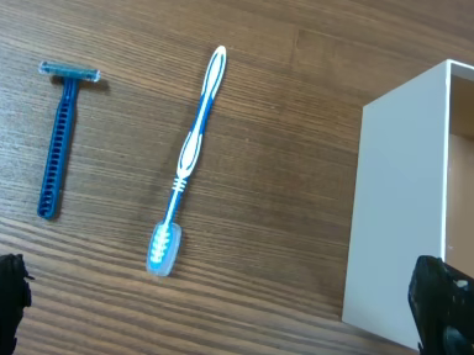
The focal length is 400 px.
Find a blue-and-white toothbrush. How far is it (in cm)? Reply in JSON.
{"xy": [166, 238], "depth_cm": 27.6}
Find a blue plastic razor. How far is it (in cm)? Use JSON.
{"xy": [73, 73], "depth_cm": 29.5}
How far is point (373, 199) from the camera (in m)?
0.30
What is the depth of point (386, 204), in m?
0.29
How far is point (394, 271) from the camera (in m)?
0.26
